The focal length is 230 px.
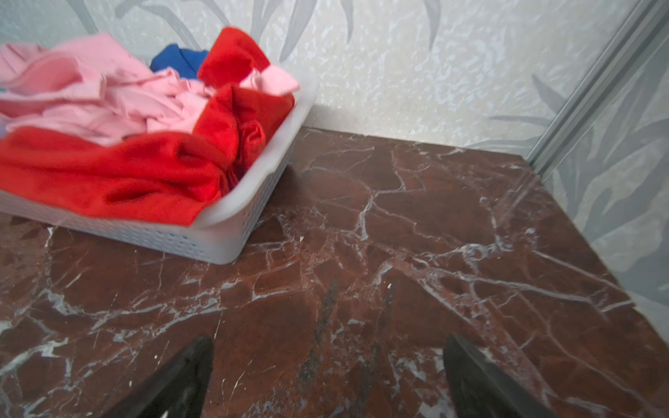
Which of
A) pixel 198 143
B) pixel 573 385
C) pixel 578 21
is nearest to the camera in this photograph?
pixel 198 143

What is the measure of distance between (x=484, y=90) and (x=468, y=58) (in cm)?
5.7

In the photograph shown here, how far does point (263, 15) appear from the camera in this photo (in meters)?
0.363

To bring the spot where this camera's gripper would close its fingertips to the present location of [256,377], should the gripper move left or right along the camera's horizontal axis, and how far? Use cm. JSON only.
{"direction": "left", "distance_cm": 5.0}

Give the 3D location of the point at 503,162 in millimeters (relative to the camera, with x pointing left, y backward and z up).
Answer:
(-295, -391, 74)

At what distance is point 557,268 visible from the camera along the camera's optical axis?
256 millimetres

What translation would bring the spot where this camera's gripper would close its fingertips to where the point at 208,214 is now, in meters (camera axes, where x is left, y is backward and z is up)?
(0.066, -0.040, 0.048)

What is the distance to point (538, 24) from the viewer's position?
32.3 centimetres

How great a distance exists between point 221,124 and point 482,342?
26.1 cm

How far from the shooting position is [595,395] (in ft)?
0.590

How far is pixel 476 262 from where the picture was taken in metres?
0.254

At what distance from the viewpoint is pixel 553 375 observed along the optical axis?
0.612 ft

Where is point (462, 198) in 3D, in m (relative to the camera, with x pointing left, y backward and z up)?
(-0.188, -0.324, 0.015)

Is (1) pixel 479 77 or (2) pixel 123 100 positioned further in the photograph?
(1) pixel 479 77

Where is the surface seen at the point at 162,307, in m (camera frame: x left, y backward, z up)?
(0.140, -0.201, -0.078)

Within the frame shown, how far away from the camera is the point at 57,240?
238 mm

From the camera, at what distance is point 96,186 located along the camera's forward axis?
0.116 m

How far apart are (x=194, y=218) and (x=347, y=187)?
0.228 metres

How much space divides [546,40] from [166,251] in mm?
546

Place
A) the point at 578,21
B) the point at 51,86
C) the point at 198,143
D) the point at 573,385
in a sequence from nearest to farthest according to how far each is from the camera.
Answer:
the point at 198,143 < the point at 573,385 < the point at 51,86 < the point at 578,21

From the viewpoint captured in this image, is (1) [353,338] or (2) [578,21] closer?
(1) [353,338]

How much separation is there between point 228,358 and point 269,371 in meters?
0.034

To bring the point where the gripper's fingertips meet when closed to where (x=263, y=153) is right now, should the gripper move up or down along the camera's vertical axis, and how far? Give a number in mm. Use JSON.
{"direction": "up", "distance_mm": 91}

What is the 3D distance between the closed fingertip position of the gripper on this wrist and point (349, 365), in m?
0.110

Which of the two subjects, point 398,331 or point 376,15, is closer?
point 398,331

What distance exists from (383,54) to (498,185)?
0.257m

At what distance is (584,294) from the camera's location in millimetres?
237
